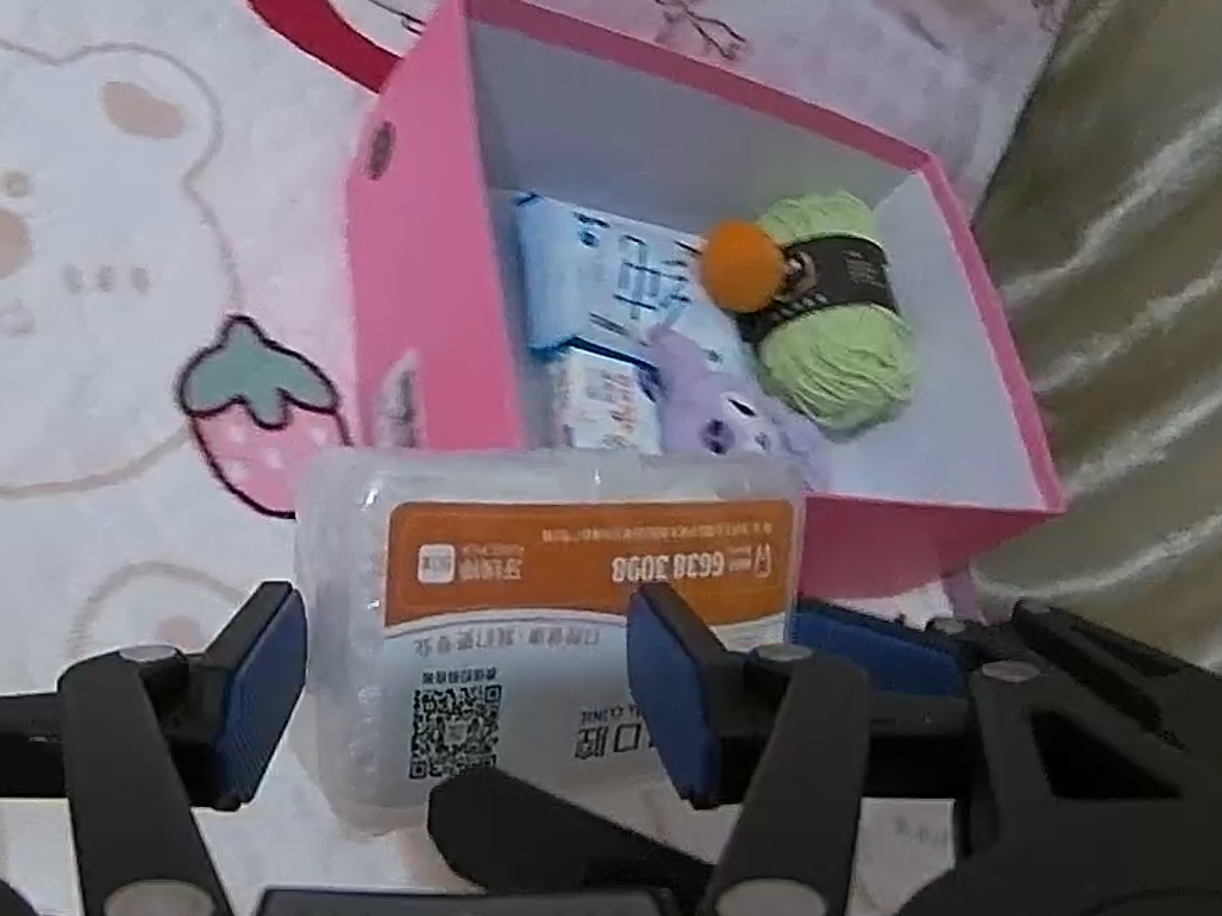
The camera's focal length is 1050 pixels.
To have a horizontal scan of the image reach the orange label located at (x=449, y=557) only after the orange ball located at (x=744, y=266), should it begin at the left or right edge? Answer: right
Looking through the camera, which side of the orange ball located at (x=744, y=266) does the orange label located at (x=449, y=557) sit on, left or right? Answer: left
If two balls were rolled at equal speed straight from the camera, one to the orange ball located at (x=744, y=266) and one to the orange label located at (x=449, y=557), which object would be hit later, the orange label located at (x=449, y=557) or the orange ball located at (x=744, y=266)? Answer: the orange ball
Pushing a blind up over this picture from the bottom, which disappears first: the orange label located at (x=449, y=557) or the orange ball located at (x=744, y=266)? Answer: the orange label
